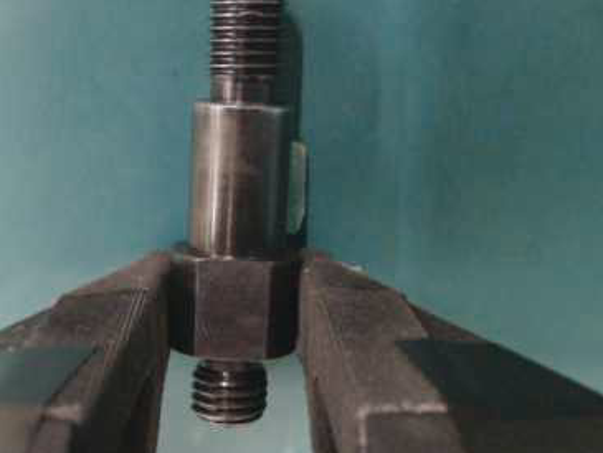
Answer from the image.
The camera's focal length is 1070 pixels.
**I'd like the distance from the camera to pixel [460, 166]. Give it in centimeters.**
17.0 cm

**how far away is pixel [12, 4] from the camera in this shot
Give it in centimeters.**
15.9 cm

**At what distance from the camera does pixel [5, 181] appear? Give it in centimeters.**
16.5 cm

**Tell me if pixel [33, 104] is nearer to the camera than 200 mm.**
yes

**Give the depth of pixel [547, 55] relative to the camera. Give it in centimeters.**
16.6 cm

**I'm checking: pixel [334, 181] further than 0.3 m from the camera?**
no

